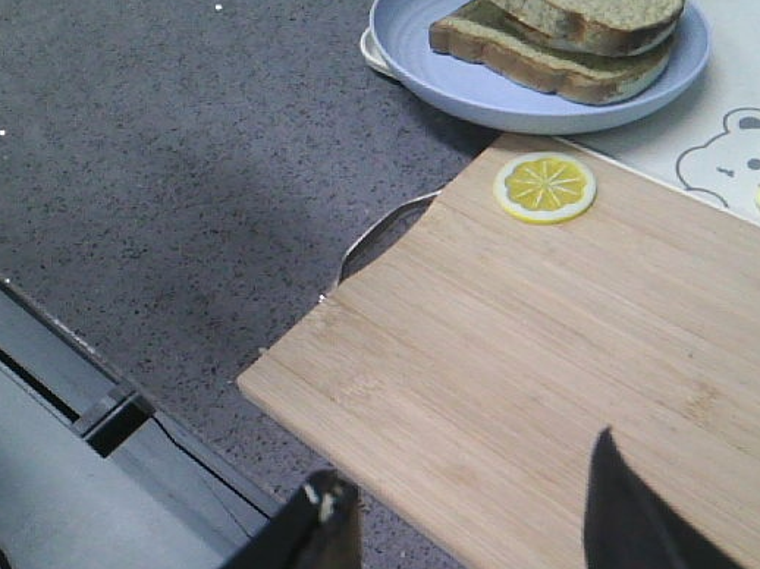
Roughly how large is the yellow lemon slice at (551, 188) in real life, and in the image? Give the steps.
Physical size ≈ 5.9 cm
Edges: (493, 188), (596, 188)
Size in pixels = 596 - 493 = 103 px
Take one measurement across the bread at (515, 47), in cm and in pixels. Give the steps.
Physical size ≈ 15.2 cm
Edges: (430, 29), (656, 77)
Size in pixels = sqrt((656 - 430)^2 + (77 - 29)^2) = 231 px
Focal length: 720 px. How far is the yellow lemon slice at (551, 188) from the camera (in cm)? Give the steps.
Depth = focal length * physical size / size in pixels = 720 * 5.9 / 103 = 41.2 cm
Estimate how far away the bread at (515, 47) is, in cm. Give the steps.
Depth = focal length * physical size / size in pixels = 720 * 15.2 / 231 = 47.4 cm
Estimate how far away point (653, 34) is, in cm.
44.6
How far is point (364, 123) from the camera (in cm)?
49.4
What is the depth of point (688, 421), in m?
0.326
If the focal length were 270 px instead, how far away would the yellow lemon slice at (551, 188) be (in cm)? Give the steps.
Depth = focal length * physical size / size in pixels = 270 * 5.9 / 103 = 15.5 cm
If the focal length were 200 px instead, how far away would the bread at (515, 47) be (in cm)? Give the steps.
Depth = focal length * physical size / size in pixels = 200 * 15.2 / 231 = 13.2 cm
